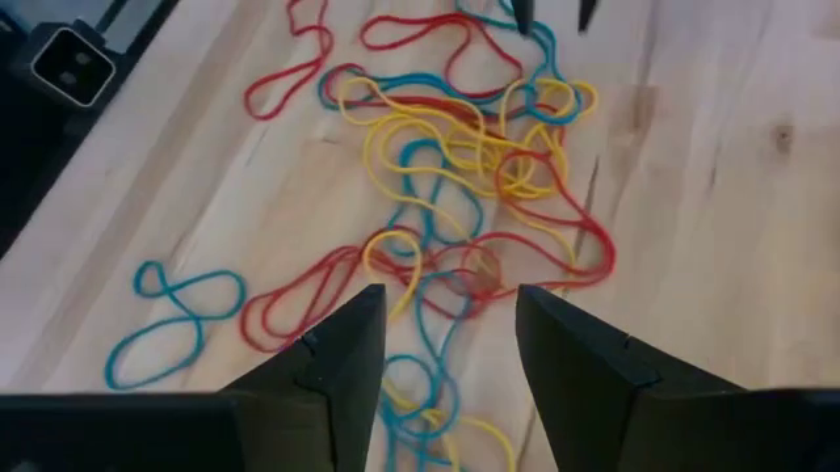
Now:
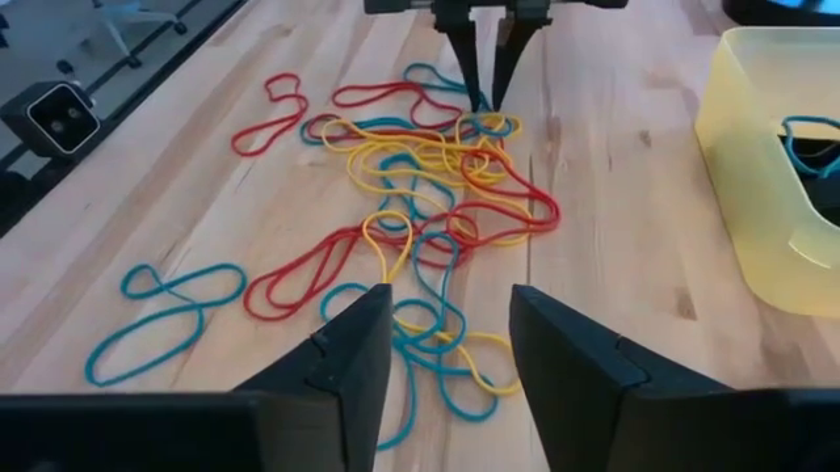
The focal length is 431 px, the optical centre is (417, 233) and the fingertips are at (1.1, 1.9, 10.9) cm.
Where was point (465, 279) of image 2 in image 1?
[473, 338]
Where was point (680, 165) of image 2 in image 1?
[825, 192]
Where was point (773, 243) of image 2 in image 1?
out of view
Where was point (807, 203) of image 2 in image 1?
out of view
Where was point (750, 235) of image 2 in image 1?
out of view
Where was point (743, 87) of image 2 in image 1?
out of view
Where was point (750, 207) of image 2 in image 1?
out of view
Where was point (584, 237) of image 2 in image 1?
[641, 298]
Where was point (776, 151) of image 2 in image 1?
out of view
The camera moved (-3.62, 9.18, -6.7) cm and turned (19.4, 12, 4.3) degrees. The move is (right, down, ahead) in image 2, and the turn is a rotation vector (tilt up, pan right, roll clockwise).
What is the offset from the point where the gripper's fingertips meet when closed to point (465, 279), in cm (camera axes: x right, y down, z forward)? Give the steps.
In image 1: (473, 338)
Lens distortion: small
Corrected for the turn = (473, 338) rotated by (-19.4, -12, -4.3) degrees = (398, 511)
Parallax in y = 511 - 279 = 232 px
Pixels from centre = 511 - 233 = 278 px
Depth = (focal length * move down - pixels from centre * move ahead) / parallax = (431 * 9.18 - 278 * (-6.7)) / 232 = (3956.58 - (-1862.6)) / 232 = 5819.18 / 232 = 25.1 cm
Right of the camera = (x - centre x) * depth / focal length = (465 - 417) * 25.1 / 431 = 2.8 cm
Down from the camera = (y - centre y) * depth / focal length = (279 - 233) * 25.1 / 431 = 2.7 cm
Offset = (right, down, depth) - fingertips = (2.8, 2.7, 25.1) - (1.1, 1.9, 10.9) = (1.7, 0.8, 14.2) cm
If I closed now, would that point be between the fingertips? no
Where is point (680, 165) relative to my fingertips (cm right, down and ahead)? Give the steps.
In image 1: (825, 192)
Lens distortion: small
Corrected for the turn = (825, 192) rotated by (-19.4, -12, -4.3) degrees = (686, 312)
Parallax in y = 312 - 165 = 147 px
Pixels from centre = 312 - 233 = 79 px
Depth = (focal length * move down - pixels from centre * move ahead) / parallax = (431 * 9.18 - 79 * (-6.7)) / 147 = (3956.58 - (-529.3)) / 147 = 4485.88 / 147 = 30.5 cm
Right of the camera ~ 18.8 cm
Down from the camera ~ -4.9 cm
Offset = (right, down, depth) - fingertips = (18.8, -4.9, 30.5) - (1.1, 1.9, 10.9) = (17.7, -6.8, 19.6) cm
If I closed now, would that point be between the fingertips? no
